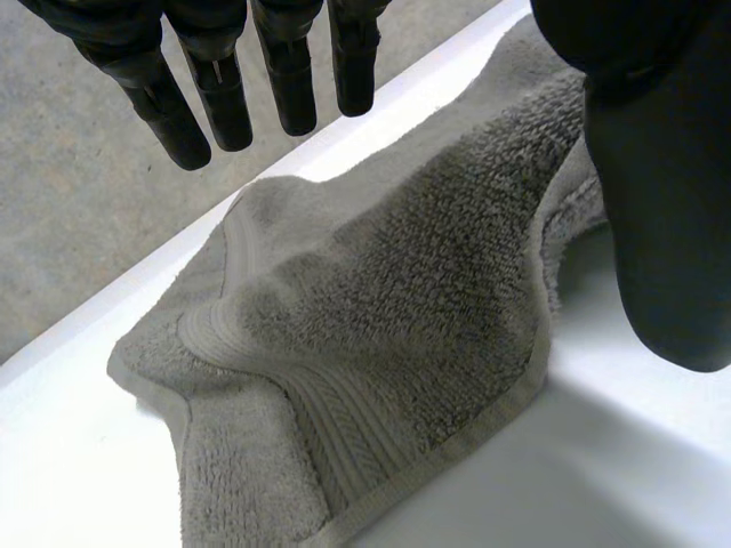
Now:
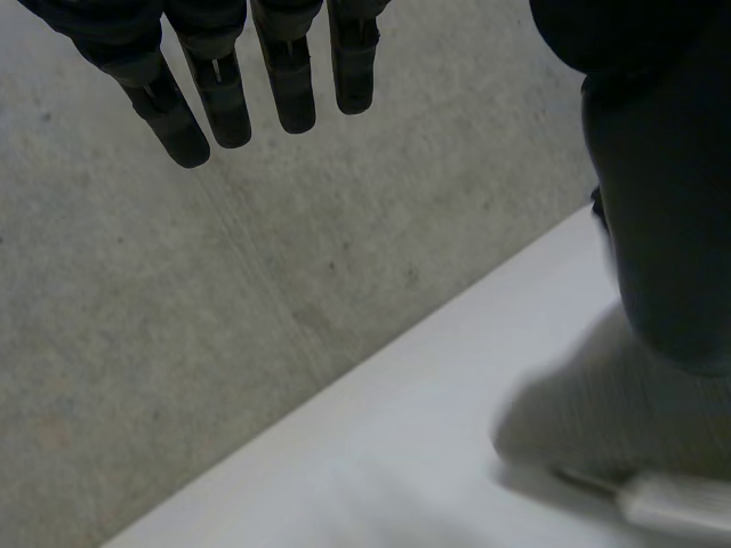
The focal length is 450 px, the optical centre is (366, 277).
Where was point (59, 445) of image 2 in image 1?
[72, 190]
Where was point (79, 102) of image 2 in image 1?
out of view
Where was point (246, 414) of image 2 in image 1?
[229, 168]
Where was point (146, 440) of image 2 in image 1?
[146, 187]
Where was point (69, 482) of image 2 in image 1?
[88, 221]
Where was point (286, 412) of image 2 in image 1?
[265, 166]
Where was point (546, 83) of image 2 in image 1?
out of view
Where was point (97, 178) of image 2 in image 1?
out of view
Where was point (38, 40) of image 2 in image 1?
out of view
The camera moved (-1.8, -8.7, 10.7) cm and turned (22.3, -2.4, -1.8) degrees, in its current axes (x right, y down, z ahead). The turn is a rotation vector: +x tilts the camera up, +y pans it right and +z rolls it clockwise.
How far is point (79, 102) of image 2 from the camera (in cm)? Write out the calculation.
Same point in image 1: out of view, so can't triangulate
Depth ≈ 56.0 cm
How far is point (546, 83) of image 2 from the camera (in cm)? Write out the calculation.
Same point in image 1: out of view, so can't triangulate
Depth ≈ 88.3 cm
